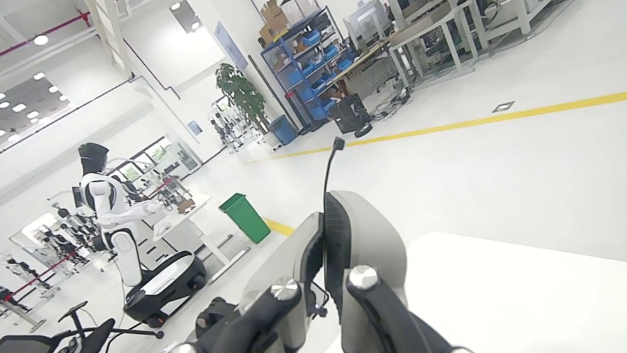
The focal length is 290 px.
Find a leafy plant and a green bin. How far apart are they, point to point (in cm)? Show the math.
Leafy plant: pixel (232, 83), depth ≈ 521.0 cm
Green bin: pixel (237, 207), depth ≈ 256.7 cm
Offset in the image plane ≈ 247.9 cm
Depth offset = 521.0 - 256.7 = 264.3 cm
Total distance = √(offset in the image plane² + depth offset²) = √(247.9² + 264.3²) = 362.4 cm
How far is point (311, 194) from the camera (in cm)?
295.1
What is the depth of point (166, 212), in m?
2.588
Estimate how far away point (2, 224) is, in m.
5.187
